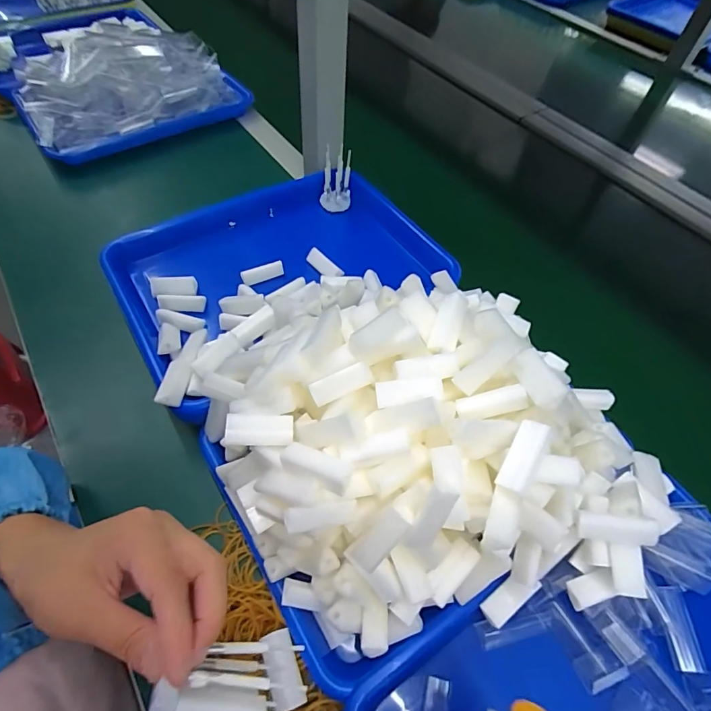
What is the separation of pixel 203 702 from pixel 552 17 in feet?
5.681

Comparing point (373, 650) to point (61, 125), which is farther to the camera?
point (61, 125)

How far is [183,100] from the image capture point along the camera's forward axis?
697 millimetres

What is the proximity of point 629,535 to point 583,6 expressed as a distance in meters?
1.633

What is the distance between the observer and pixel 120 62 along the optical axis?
26.86 inches

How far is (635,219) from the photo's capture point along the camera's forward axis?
3.234ft

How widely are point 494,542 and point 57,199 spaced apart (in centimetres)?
77.7

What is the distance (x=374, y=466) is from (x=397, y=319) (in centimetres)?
10.4

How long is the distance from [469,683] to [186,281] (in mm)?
438

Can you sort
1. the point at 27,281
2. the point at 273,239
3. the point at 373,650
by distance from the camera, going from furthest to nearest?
the point at 27,281 > the point at 273,239 > the point at 373,650

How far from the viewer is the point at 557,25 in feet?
4.374

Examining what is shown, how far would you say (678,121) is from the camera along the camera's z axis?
3.813 feet

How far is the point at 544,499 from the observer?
11.08 inches

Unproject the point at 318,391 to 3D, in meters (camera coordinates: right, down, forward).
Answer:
(-0.026, 0.026, 0.303)

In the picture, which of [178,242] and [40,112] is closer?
[178,242]

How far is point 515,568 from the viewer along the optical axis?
0.960 ft

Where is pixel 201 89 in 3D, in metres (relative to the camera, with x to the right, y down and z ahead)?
(-0.258, -0.444, 0.722)

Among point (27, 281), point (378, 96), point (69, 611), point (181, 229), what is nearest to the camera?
point (69, 611)

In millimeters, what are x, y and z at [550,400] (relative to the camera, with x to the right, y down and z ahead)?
(123, 29, 274)

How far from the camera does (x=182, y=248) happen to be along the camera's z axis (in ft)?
1.687

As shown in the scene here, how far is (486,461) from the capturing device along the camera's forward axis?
0.990 feet

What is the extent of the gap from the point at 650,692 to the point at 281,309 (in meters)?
0.412

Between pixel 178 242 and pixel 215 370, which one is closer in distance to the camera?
pixel 215 370
